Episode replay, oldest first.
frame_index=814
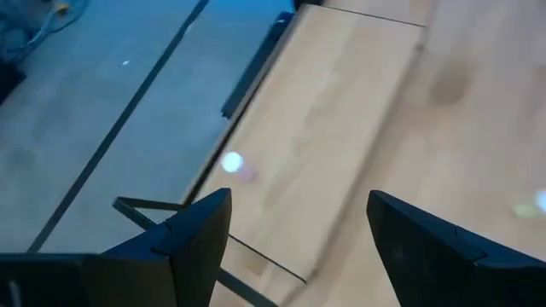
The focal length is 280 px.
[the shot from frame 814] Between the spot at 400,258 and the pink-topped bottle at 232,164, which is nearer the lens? The spot at 400,258.
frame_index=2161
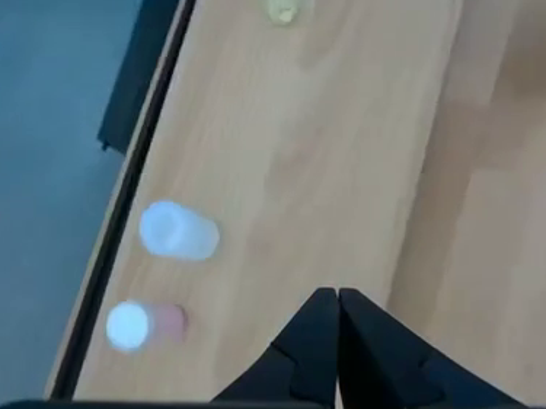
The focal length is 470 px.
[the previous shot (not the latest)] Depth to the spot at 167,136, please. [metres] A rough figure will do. ~1.6 m.
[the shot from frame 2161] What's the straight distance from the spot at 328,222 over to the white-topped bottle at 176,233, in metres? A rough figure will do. ~0.1 m.
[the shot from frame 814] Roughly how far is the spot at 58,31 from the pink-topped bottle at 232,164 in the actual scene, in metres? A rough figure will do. ~2.8 m.
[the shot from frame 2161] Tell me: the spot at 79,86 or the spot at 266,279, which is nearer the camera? The spot at 266,279.
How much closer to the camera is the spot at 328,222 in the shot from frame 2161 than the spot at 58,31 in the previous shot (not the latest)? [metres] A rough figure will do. 2.0 m.
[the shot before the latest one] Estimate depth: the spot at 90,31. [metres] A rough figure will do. ~2.2 m.
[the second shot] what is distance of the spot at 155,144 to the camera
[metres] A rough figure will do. ~0.4 m.
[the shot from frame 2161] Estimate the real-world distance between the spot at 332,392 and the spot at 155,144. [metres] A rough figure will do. ~0.3 m.
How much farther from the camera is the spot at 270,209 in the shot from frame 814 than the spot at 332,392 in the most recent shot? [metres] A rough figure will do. 0.3 m.
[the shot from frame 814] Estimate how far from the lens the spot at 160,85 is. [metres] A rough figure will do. ~1.8 m.
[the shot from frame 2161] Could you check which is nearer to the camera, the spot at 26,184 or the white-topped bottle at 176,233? The white-topped bottle at 176,233.
